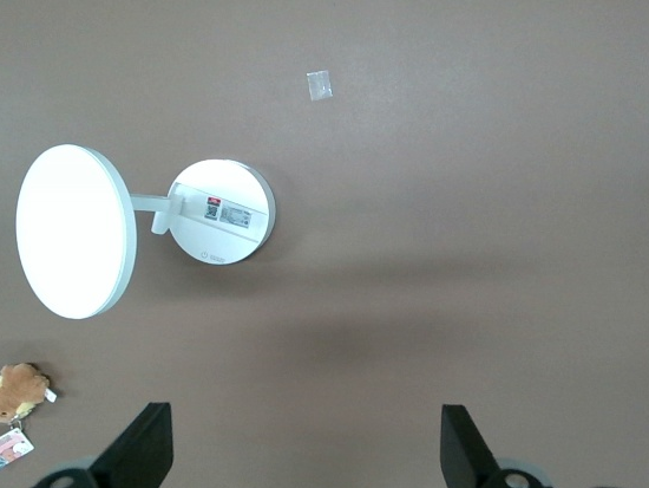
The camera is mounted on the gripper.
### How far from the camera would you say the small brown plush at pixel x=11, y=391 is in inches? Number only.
22.5

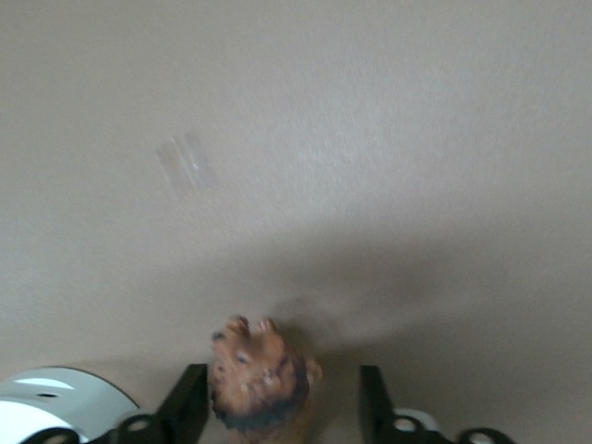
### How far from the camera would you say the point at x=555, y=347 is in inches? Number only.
7.4

